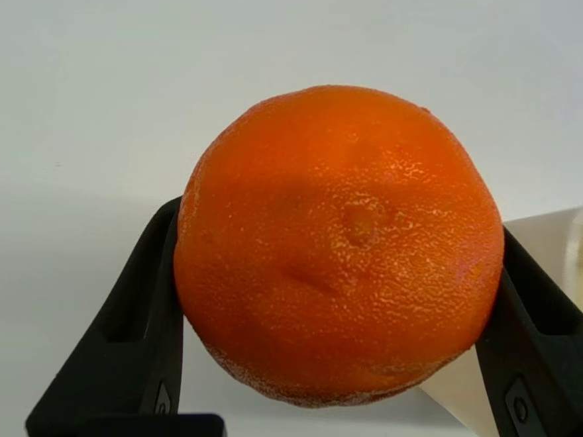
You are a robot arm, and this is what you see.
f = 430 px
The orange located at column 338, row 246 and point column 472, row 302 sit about 3 cm from each other.
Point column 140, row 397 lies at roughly 7 cm from the camera.
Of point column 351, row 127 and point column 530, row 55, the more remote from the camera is point column 530, row 55.
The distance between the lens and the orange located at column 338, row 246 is 7 cm.
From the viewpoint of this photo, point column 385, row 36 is 27 cm away.
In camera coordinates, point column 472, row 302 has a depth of 8 cm.
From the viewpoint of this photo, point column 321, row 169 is 7 cm away.
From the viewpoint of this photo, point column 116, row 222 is 24 cm away.
